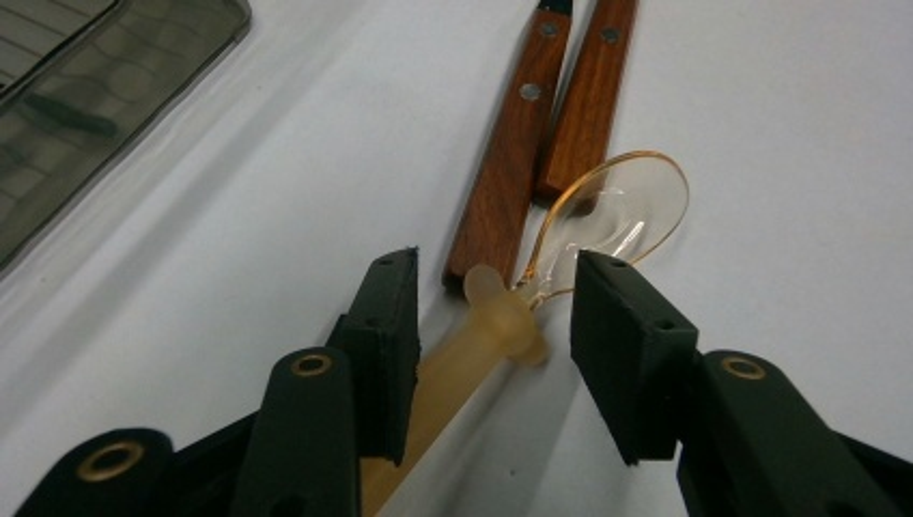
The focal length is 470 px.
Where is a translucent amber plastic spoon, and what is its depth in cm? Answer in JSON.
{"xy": [616, 214], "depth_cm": 12.8}
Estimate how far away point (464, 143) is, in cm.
13.9
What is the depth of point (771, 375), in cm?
6.3
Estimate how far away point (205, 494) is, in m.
0.058
